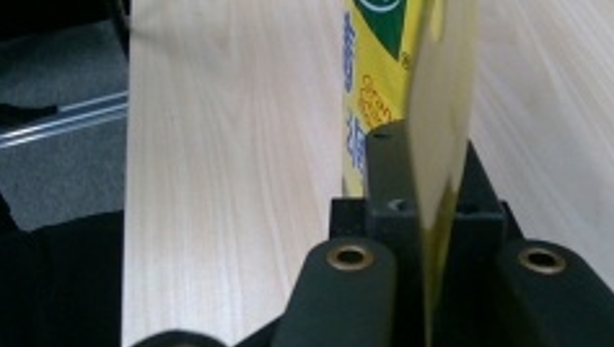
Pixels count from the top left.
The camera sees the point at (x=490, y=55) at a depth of 13.5 inches.
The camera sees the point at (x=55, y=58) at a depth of 56.4 inches.
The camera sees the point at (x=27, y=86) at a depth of 54.7 inches.
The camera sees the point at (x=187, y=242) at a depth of 12.2 inches.
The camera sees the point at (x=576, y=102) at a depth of 12.1 inches.
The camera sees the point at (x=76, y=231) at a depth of 17.3 inches.
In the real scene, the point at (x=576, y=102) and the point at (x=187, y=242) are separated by 9.1 inches, point to point.
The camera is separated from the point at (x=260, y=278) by 11.4 inches.
